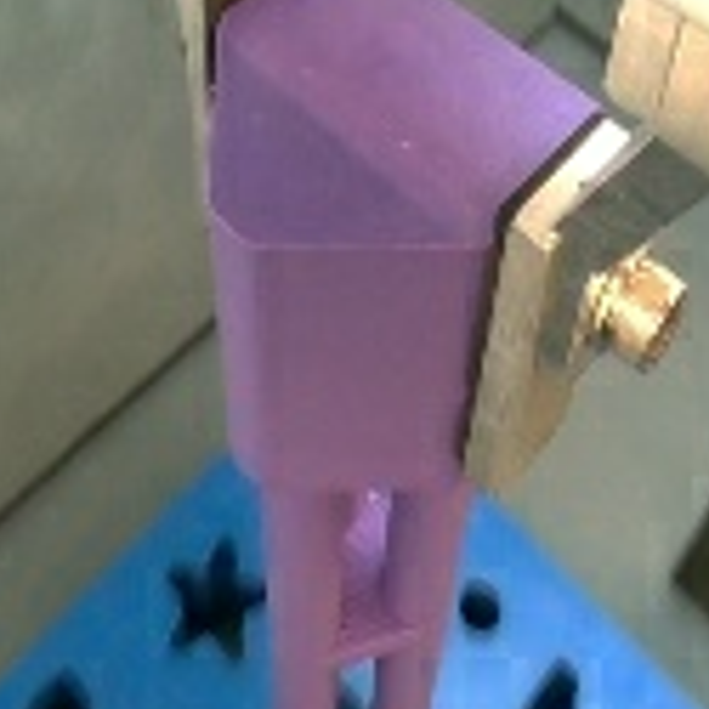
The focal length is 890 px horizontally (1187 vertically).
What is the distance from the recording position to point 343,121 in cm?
13.7

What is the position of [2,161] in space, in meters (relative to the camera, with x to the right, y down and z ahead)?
(-0.172, -0.071, 0.435)

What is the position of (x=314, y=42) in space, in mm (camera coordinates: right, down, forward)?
(-7, -37, 147)

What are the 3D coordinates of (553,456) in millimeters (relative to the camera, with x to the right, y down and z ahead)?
(106, 42, 482)

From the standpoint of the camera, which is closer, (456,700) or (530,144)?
(530,144)

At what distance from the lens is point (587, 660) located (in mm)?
369

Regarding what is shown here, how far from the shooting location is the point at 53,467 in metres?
0.46

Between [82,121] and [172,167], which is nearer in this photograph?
[82,121]

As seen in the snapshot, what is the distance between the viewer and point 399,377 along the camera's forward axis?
0.14m

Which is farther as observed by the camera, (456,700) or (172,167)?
(172,167)

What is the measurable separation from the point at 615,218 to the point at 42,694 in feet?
0.99

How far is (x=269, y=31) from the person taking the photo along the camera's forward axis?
0.15 m

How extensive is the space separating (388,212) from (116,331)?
0.37 metres

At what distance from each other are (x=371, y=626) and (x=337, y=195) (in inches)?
3.74

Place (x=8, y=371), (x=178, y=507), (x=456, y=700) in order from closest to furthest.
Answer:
(x=456, y=700), (x=178, y=507), (x=8, y=371)

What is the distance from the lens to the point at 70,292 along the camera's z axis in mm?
457

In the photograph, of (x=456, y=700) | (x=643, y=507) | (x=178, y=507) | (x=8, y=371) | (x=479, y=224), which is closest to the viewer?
(x=479, y=224)

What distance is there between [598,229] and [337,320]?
0.04 meters

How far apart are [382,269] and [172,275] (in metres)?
0.38

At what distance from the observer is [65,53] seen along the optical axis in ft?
1.49

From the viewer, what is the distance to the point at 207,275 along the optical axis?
50.6 centimetres

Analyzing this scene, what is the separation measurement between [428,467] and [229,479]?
0.839 feet

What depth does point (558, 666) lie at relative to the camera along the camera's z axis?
370 millimetres
